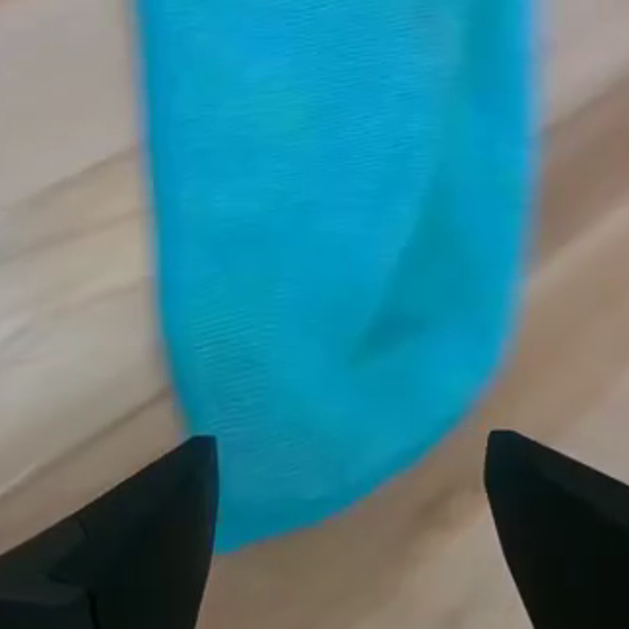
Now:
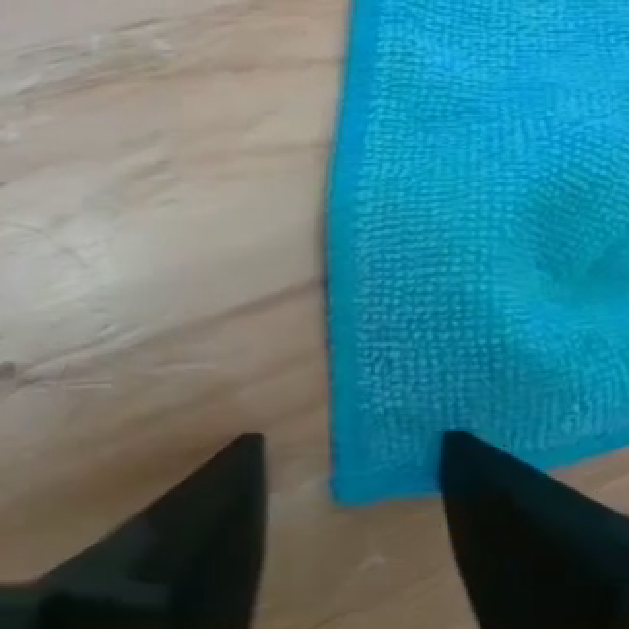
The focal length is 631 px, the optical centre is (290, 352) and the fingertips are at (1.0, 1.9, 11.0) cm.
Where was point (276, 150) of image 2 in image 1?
[110, 293]
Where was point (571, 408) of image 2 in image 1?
[369, 437]
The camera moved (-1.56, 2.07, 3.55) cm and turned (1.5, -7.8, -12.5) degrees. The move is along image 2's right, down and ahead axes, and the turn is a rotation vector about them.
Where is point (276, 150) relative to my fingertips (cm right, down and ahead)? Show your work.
Same point in image 1: (110, 293)
Lens distortion: small
Without the rotation = (110, 293) rotated by (-1.5, 7.8, 12.5) degrees = (214, 284)
Shift in y = 284 - 150 = 134 px
Pixels from centre = 284 - 352 = -68 px
Depth = (focal length * move down - pixels from centre * move ahead) / shift = (631 * 2.07 - (-68) * 3.55) / 134 = (1306.17 - (-241.4)) / 134 = 1547.57 / 134 = 11.5 cm
Right of the camera = (x - centre x) * depth / focal length = (276 - 290) * 11.5 / 631 = -0.3 cm
Down from the camera = (y - centre y) * depth / focal length = (150 - 352) * 11.5 / 631 = -3.7 cm
From the fingertips = (right, down, depth) - fingertips = (-0.3, -3.7, 11.5) - (1.0, 1.9, 11.0) = (-1.3, -5.6, 0.5) cm
Is that point where the fingertips would close? no
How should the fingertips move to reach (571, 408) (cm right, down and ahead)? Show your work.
Same point in image 1: (369, 437)
Lens distortion: small
Without the rotation = (369, 437) rotated by (-1.5, 7.8, 12.5) degrees = (435, 481)
Shift in x = 435 - 571 = -136 px
Pixels from centre = 435 - 290 = 145 px
Depth = (focal length * move right - pixels from centre * move ahead) / shift = (631 * (-1.56) - 145 * 3.55) / (-136) = (-984.36 - 514.75) / (-136) = -1499.11 / (-136) = 11.0 cm
Right of the camera = (x - centre x) * depth / focal length = (571 - 290) * 11.0 / 631 = 4.9 cm
Down from the camera = (y - centre y) * depth / focal length = (408 - 352) * 11.0 / 631 = 1.0 cm
From the fingertips = (right, down, depth) - fingertips = (4.9, 1.0, 11.0) - (1.0, 1.9, 11.0) = (3.9, -0.9, 0.0) cm
Is that point where the fingertips would close? maybe
